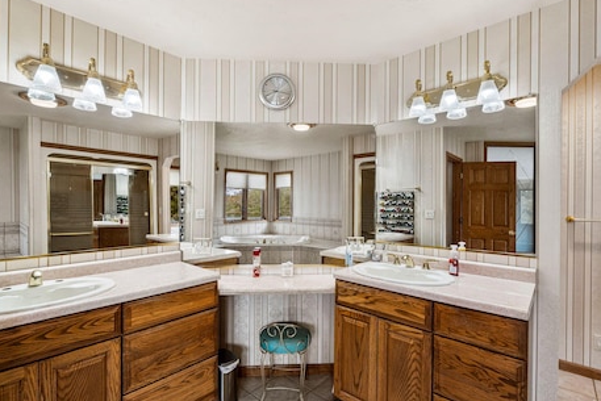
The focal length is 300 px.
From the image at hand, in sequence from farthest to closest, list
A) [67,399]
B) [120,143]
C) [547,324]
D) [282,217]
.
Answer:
[282,217] > [120,143] > [547,324] > [67,399]

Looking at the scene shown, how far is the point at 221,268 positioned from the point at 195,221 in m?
0.42

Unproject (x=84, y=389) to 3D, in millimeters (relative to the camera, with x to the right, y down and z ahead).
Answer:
(-986, 869, 1425)

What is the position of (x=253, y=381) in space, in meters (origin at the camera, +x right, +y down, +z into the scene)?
(-0.35, 1.37, 2.31)

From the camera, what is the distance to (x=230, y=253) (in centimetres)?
239

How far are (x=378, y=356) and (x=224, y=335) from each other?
1232mm

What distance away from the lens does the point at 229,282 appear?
208cm

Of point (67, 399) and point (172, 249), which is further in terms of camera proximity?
point (172, 249)

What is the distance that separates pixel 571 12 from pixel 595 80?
96 centimetres

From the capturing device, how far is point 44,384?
132cm

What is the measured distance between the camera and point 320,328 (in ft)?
7.93

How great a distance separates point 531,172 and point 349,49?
1.45 meters

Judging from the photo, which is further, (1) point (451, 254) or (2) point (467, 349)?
(1) point (451, 254)

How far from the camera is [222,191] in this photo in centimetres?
238

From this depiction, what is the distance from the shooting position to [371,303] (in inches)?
70.0

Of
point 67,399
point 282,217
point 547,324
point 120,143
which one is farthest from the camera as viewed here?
point 282,217

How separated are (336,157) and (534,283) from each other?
1.53 meters

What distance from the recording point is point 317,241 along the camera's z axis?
244cm

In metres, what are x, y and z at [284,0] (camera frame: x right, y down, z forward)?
(-0.08, -1.13, 1.70)

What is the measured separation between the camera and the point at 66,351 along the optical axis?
1.37 m

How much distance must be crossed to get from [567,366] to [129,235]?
3.50m

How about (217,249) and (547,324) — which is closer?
(547,324)

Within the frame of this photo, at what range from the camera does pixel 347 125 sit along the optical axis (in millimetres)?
2396
